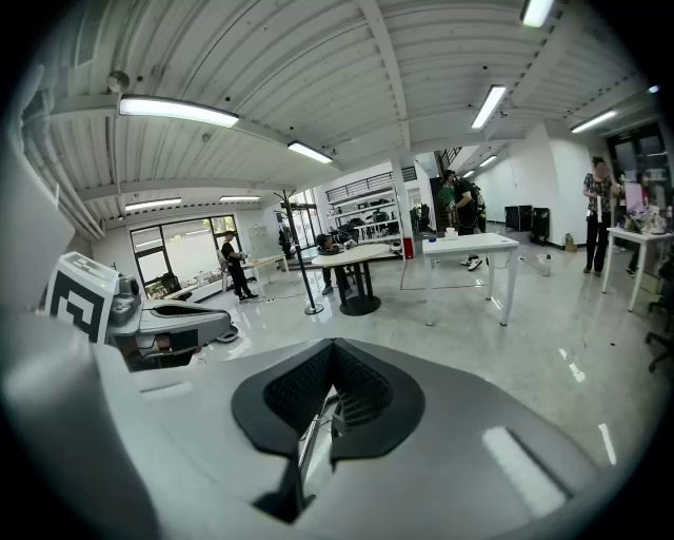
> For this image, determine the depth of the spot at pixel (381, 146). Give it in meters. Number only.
3.014
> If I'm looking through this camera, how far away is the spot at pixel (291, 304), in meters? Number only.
2.516
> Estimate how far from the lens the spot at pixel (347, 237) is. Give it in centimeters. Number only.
250.1
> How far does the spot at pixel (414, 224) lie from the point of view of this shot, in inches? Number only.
204.6
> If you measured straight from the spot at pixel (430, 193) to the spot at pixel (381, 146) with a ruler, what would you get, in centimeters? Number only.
290.7
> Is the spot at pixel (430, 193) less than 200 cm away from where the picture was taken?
nope
